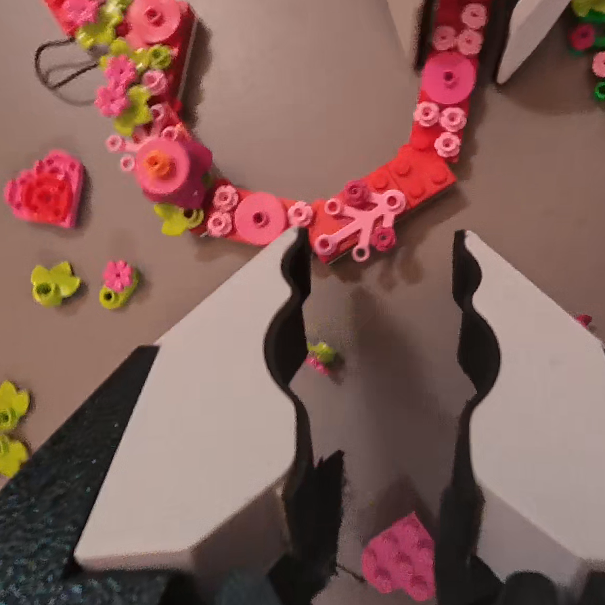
please estimate depth for the spot at column 344, row 409
Roughly is fine. Use a full sentence.
=> The z-distance from the camera to the spot at column 344, row 409 is 18 cm.
how much further back is the spot at column 117, row 76 compared to the spot at column 72, row 430
Roughly is fine. Use a full sentence.
=> From the camera, the spot at column 117, row 76 is more distant than the spot at column 72, row 430 by 9 cm.
What is the distance between the camera and the spot at column 392, row 434? Roughly is fine. Use a full sentence.
=> The camera sees the spot at column 392, row 434 at a depth of 17 cm.
Estimate the camera's range to the spot at column 305, row 543. Roughly is fine. Use a full sentence.
=> The spot at column 305, row 543 has a depth from the camera of 18 cm.
The spot at column 220, row 96 is how far from the camera? Roughly is fine. Use a full sentence.
=> The range from the camera to the spot at column 220, row 96 is 19 cm.
Find the depth of the spot at column 243, row 65. Roughly is fine. Use a full sentence.
=> The depth of the spot at column 243, row 65 is 18 cm.
Find the real distance, not the image one, between the spot at column 117, row 76 and the spot at column 220, row 96. Roughly is fine. Use a full sentence.
=> Between the spot at column 117, row 76 and the spot at column 220, row 96, the distance is 3 cm.
